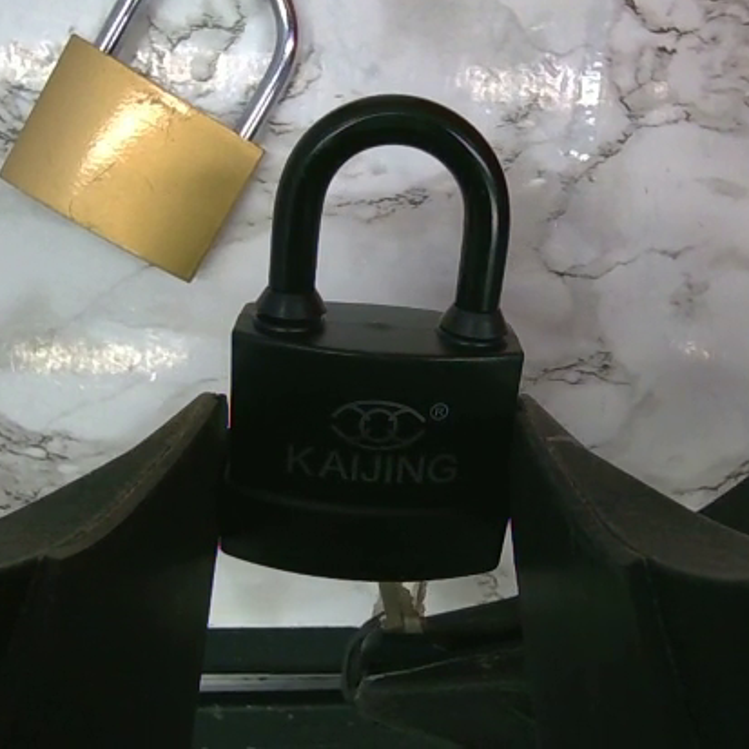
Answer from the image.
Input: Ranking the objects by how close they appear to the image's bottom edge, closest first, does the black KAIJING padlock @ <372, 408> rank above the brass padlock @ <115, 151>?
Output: Yes
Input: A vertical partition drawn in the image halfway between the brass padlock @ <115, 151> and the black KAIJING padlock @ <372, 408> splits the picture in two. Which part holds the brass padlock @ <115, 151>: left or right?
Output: Left
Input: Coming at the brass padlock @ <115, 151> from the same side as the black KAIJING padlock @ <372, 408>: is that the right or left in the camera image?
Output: Right
